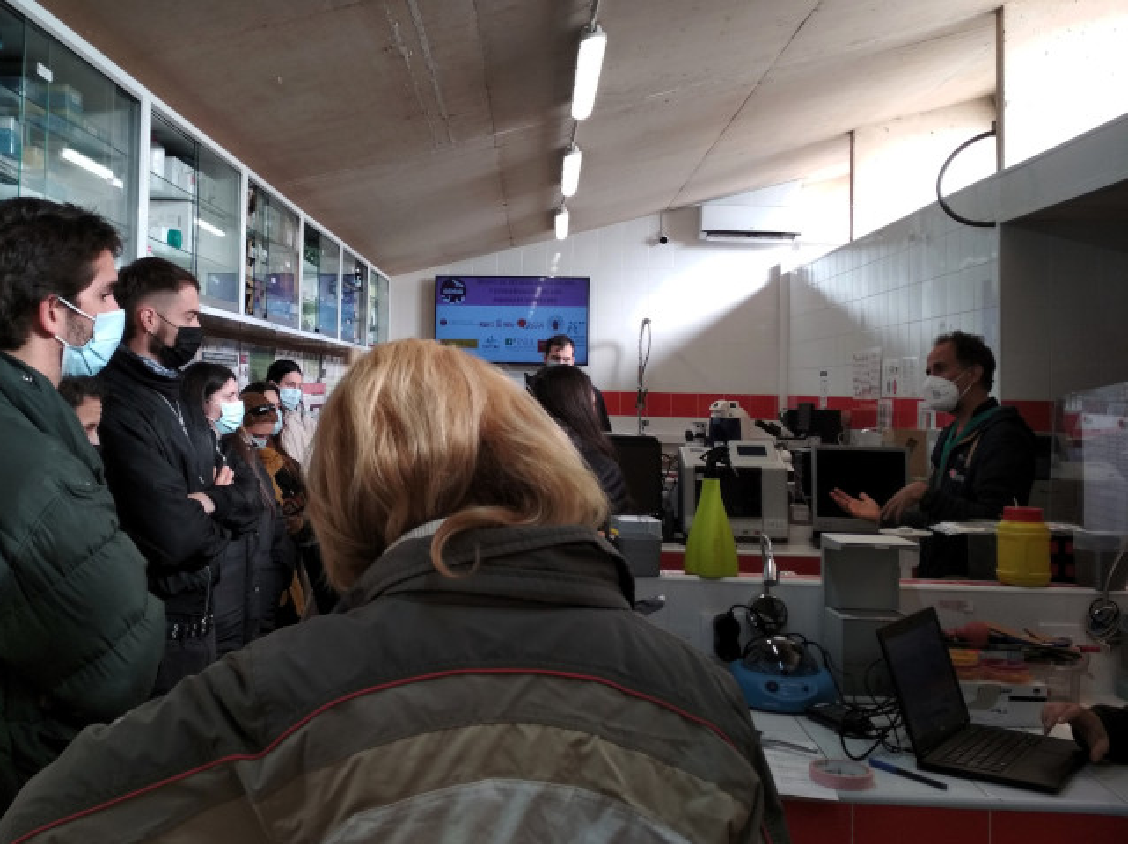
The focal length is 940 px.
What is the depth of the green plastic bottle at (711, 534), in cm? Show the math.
Edges: (711, 477), (711, 579)
True span: about 26.4 cm
Apparent span = 579 - 477 = 102 px
Distance = focal length * true span / apparent span = 940 * 26.4 / 102 = 243.3 cm
